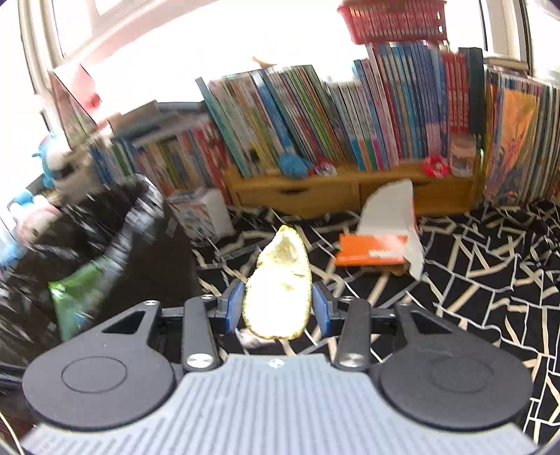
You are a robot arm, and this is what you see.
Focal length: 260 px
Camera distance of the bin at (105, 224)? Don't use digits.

twelve inches

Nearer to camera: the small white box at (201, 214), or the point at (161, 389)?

the point at (161, 389)

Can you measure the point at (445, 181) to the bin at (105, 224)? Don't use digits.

twenty-two inches

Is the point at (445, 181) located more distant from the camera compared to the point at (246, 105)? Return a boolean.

false

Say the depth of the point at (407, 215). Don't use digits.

sixteen inches

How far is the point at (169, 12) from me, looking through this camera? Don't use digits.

seventeen inches

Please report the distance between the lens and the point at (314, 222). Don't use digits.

nineteen inches

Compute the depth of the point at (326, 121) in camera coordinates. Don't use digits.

eighteen inches

